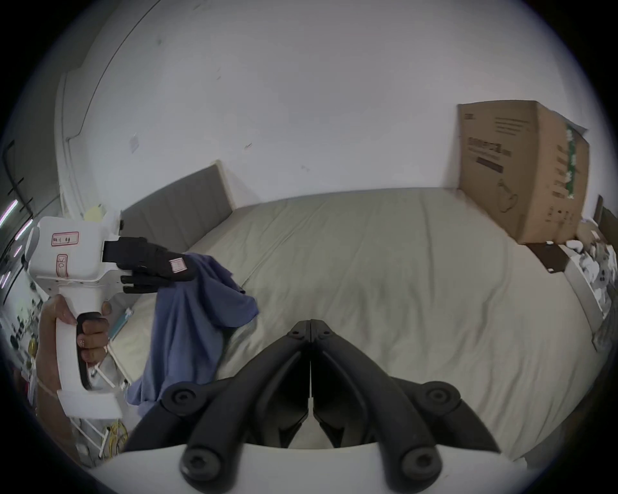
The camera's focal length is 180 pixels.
Checking the point at (393, 263) against the point at (362, 112), the one with less depth is the point at (393, 263).
Comparing the point at (416, 217) with the point at (266, 361), the object at greater depth is the point at (416, 217).
The image puts the point at (225, 160) at a depth of 108.1 cm.
